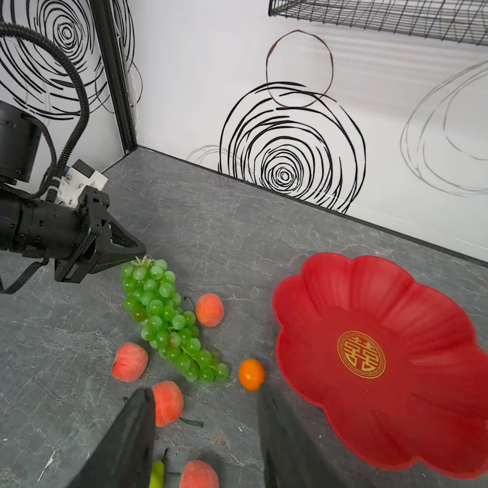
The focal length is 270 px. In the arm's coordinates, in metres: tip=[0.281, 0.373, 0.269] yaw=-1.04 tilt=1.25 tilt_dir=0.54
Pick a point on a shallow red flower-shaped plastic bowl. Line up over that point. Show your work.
Shallow red flower-shaped plastic bowl: pixel (372, 296)
Spot straight below the gripper: below the image
Gap right in the image ≈ 0.244 m
Gap up in the image ≈ 0.201 m
Image right, in the arm's axes = (cos(yaw), sin(yaw)) = (cos(-1.04), sin(-1.04)) = (0.506, -0.862)
Image up, in the arm's axes = (-sin(yaw), cos(yaw)) = (0.862, 0.506)
Move = gap right · image right + gap up · image up = 0.244 · (0.506, -0.862) + 0.201 · (0.862, 0.506) = (0.297, -0.109) m
Target = tip + move = (0.281, 0.373) + (0.297, -0.109) = (0.578, 0.264) m
Length of the move = √(0.297² + (-0.109)²) = 0.316 m
Already lined up (within 0.02 m)? 0.316 ≥ 0.02, so no
